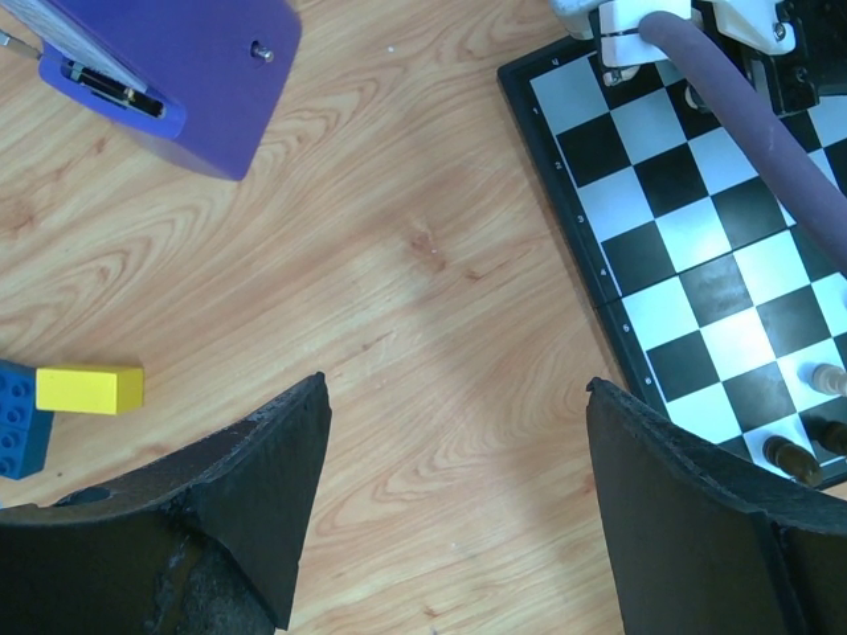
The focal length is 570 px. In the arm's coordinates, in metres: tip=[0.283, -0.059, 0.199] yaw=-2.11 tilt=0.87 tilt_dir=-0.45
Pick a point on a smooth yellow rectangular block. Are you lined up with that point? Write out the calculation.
Smooth yellow rectangular block: at (76, 389)
Spot straight below the gripper: (491, 345)
Error right in the picture ≈ -0.240 m
Error up in the picture ≈ -0.029 m
Picture right, in the arm's axes = (cos(yaw), sin(yaw)) = (cos(-2.11), sin(-2.11)) = (-0.513, -0.858)
Picture up, in the arm's axes = (-sin(yaw), cos(yaw)) = (0.858, -0.513)
Move = error right * picture right + error up * picture up = -0.240 * (-0.513, -0.858) + (-0.029) * (0.858, -0.513) = (0.098, 0.221) m
Target = tip + move = (0.283, -0.059) + (0.098, 0.221) = (0.381, 0.162) m
Distance to move = sqrt(0.098^2 + 0.221^2) = 0.242 m
Lined up (within 0.02 m)? 0.242 >= 0.02, so no
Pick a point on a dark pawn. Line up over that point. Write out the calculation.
Dark pawn: at (785, 455)
Spot straight below the gripper: (491, 345)
Error right in the picture ≈ 0.155 m
Error up in the picture ≈ -0.053 m
Picture right, in the arm's axes = (cos(yaw), sin(yaw)) = (cos(-2.11), sin(-2.11)) = (-0.513, -0.858)
Picture up, in the arm's axes = (-sin(yaw), cos(yaw)) = (0.858, -0.513)
Move = error right * picture right + error up * picture up = 0.155 * (-0.513, -0.858) + (-0.053) * (0.858, -0.513) = (-0.125, -0.106) m
Target = tip + move = (0.283, -0.059) + (-0.125, -0.106) = (0.158, -0.165) m
Distance to move = sqrt((-0.125)^2 + (-0.106)^2) = 0.164 m
Lined up before the move (within 0.02 m)? 0.164 >= 0.02, so no
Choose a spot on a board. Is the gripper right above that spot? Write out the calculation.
Board: at (719, 294)
Spot straight below the gripper: (491, 345)
Error right in the picture ≈ 0.125 m
Error up in the picture ≈ 0.031 m
Picture right, in the arm's axes = (cos(yaw), sin(yaw)) = (cos(-2.11), sin(-2.11)) = (-0.513, -0.858)
Picture up, in the arm's axes = (-sin(yaw), cos(yaw)) = (0.858, -0.513)
Move = error right * picture right + error up * picture up = 0.125 * (-0.513, -0.858) + 0.031 * (0.858, -0.513) = (-0.038, -0.123) m
Target = tip + move = (0.283, -0.059) + (-0.038, -0.123) = (0.245, -0.182) m
Distance to move = sqrt((-0.038)^2 + (-0.123)^2) = 0.129 m
Lined up (within 0.02 m)? 0.129 >= 0.02, so no
